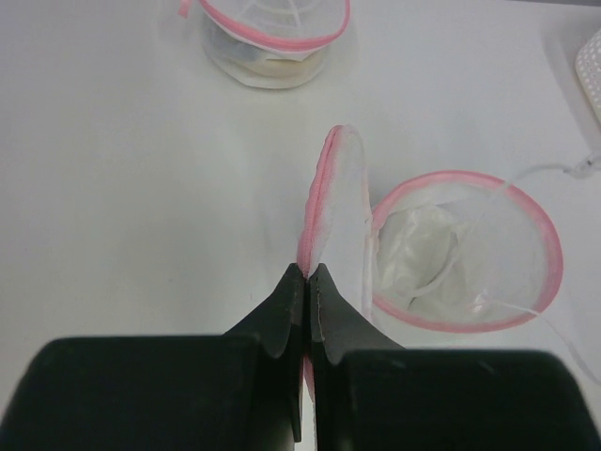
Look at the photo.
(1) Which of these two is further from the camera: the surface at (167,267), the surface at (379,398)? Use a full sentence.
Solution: When the surface at (167,267) and the surface at (379,398) are compared by camera distance, the farther is the surface at (167,267).
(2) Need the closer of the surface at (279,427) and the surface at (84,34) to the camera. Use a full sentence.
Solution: Between the surface at (279,427) and the surface at (84,34), the one closer to the camera is the surface at (279,427).
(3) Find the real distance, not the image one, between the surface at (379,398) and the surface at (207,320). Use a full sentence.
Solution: As the crow flies, the surface at (379,398) to the surface at (207,320) is 14.6 in.
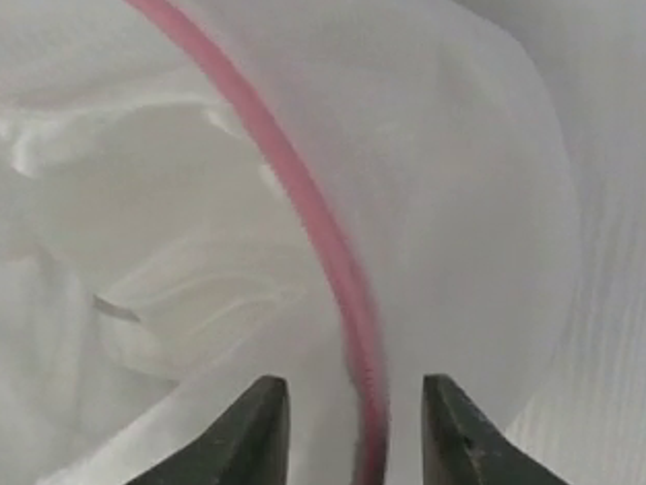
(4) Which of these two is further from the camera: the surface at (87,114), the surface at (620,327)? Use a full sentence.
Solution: When the surface at (87,114) and the surface at (620,327) are compared by camera distance, the farther is the surface at (620,327).
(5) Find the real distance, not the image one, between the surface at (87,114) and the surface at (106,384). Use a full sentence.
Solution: As the crow flies, the surface at (87,114) to the surface at (106,384) is 2.8 in.
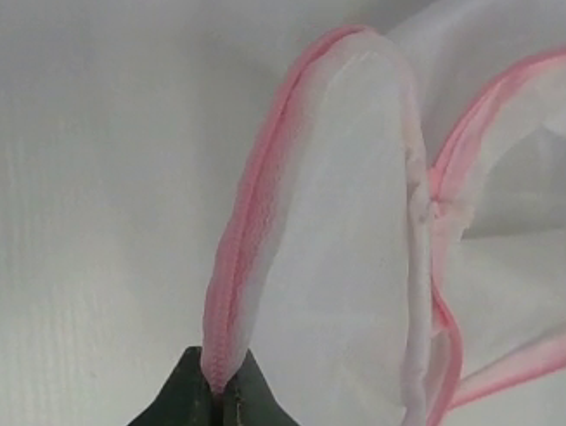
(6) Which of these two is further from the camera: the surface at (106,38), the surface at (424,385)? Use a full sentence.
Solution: When the surface at (106,38) and the surface at (424,385) are compared by camera distance, the farther is the surface at (424,385).
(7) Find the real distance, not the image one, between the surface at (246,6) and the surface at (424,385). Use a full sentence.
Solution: As the crow flies, the surface at (246,6) to the surface at (424,385) is 6.4 in.
